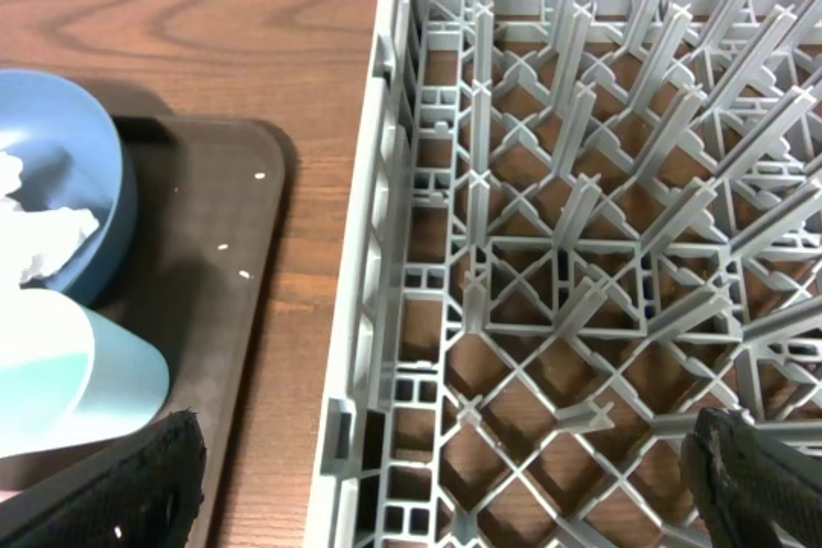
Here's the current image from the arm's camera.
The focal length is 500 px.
How far do the arm's fingertips sit from the white tissue at [17, 244]? I need it in centimeters. Use a full sentence.
The separation between the fingertips and the white tissue at [17, 244] measures 32.9 centimetres.

